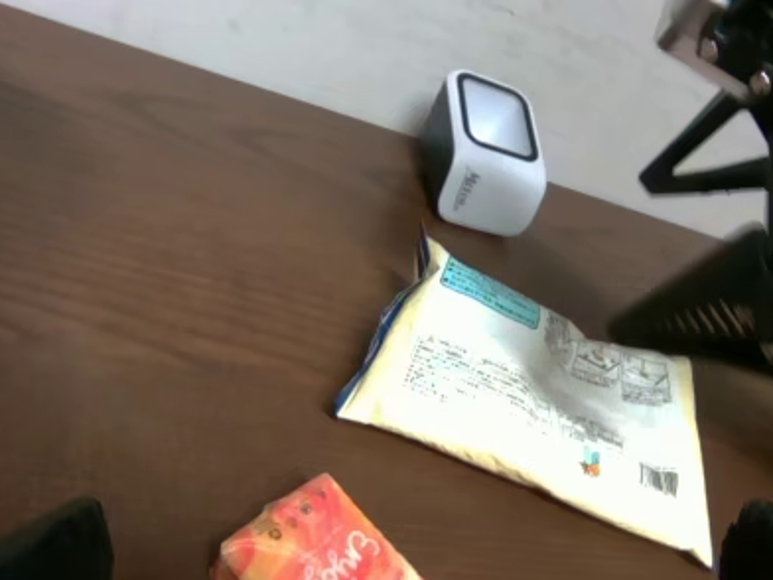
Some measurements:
- left/right shift for the flat packet at (527, 399): 64mm to the right
- the flat packet at (527, 399) depth along approach from fingertips: 227mm
